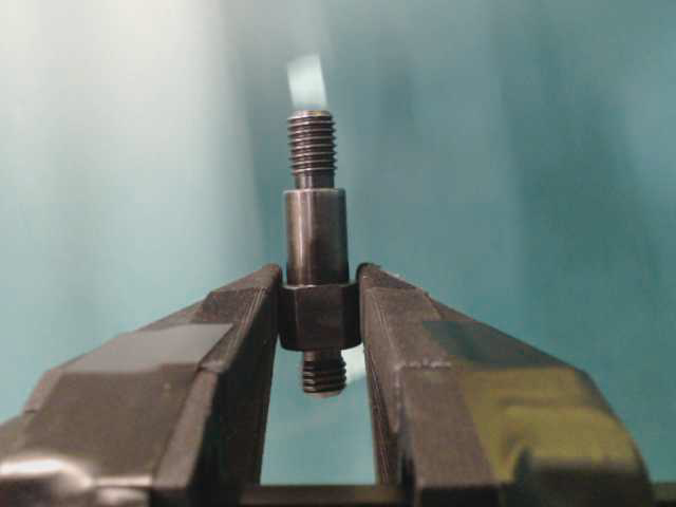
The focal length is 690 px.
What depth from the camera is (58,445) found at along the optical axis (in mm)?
66

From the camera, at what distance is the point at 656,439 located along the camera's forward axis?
205 millimetres

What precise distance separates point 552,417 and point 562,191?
0.543 ft

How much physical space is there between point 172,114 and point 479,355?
181 mm

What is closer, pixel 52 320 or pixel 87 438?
pixel 87 438

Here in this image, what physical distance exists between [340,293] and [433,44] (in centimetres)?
11.9

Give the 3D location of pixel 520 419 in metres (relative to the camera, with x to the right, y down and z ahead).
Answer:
(0.019, 0.016, 0.070)

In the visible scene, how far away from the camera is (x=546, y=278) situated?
0.218m

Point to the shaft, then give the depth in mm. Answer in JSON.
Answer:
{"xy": [315, 226], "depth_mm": 155}

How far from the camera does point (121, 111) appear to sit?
24.1cm

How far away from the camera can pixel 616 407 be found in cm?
20.9

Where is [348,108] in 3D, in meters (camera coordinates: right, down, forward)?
(0.005, -0.053, 0.233)

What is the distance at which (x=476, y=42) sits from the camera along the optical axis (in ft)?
0.765

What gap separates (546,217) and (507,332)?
4.0 centimetres

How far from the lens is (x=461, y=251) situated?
0.222 metres

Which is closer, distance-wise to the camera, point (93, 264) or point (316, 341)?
point (316, 341)

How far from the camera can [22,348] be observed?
9.02 inches

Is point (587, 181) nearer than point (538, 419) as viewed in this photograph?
No
